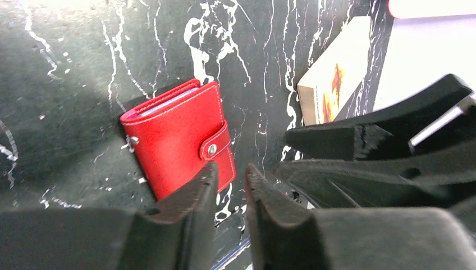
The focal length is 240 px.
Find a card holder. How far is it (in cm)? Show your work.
Pixel: (175, 126)
Edges: (141, 165), (227, 125)
Apparent span = √((227 − 141)² + (165 − 125)²) = 95 px
Real span ≈ 7.8 cm
Distance from the camera = focal length × real span / apparent span = 240 × 7.8 / 95 = 19.7 cm
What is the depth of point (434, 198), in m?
0.132
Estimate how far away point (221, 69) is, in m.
0.219
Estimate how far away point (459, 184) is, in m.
0.122
